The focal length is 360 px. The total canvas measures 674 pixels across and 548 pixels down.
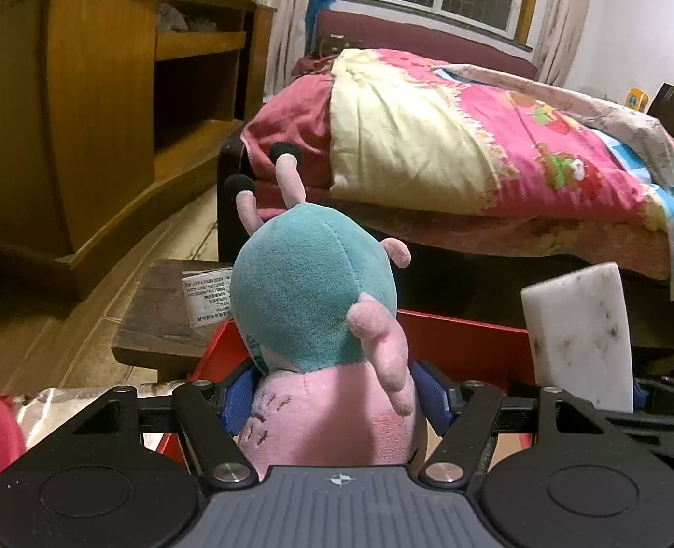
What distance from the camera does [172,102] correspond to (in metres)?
1.222

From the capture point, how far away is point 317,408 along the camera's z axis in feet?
0.345

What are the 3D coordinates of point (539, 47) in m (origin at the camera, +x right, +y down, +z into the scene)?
(1.629, -1.850, 2.151)

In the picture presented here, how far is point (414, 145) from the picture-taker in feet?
1.198

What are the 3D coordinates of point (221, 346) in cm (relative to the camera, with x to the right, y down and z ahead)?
(-8.4, 5.2, 24.9)

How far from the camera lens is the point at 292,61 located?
2260 millimetres

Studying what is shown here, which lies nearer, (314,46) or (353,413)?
(353,413)

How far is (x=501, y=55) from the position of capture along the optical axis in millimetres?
2190

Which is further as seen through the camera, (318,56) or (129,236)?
(318,56)

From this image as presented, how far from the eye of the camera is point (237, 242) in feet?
1.395

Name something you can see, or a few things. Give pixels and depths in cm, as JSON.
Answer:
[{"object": "wooden cabinet", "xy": [99, 116], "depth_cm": 52.8}, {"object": "sponge", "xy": [577, 334], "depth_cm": 14.5}, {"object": "plush toy", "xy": [314, 319], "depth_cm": 11.9}, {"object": "red box", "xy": [466, 343], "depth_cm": 30.3}, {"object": "dark wooden stool", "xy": [166, 314], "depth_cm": 34.8}]

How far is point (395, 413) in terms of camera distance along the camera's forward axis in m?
0.109

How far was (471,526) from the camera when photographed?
0.148 feet

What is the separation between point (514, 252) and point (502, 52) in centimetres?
264.3

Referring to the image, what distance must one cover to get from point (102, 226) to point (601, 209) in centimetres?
88.2

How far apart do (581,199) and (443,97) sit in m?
0.224

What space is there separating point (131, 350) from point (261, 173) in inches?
9.28
